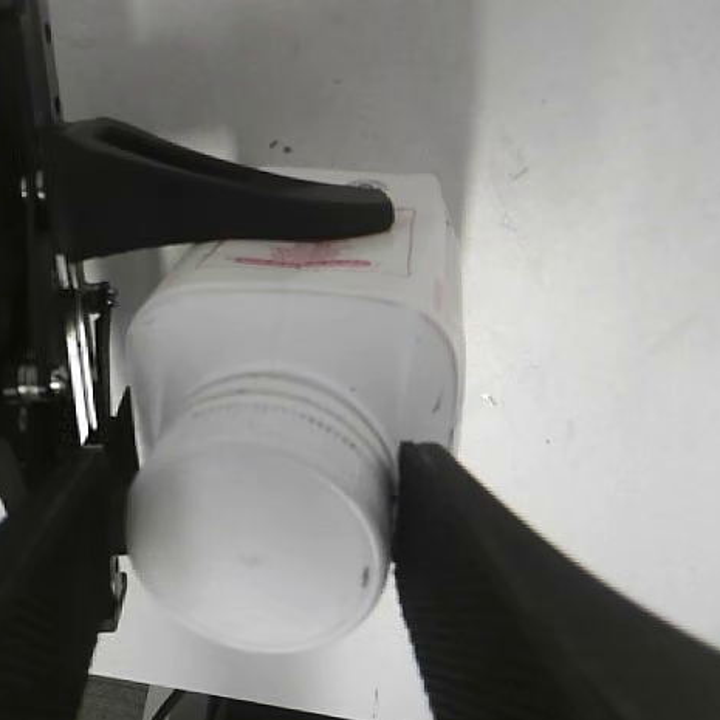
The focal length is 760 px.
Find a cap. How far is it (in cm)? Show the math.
Pixel: (265, 534)
Edges: (128, 514), (388, 530)
Apparent size = sqrt((388 - 128)^2 + (530 - 514)^2) = 260 px
Physical size ≈ 3.8 cm
Distance from the camera = focal length * physical size / apparent size = 760 * 3.8 / 260 = 11.1 cm
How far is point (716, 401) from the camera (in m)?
0.21
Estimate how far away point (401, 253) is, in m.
0.15
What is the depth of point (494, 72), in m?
0.19
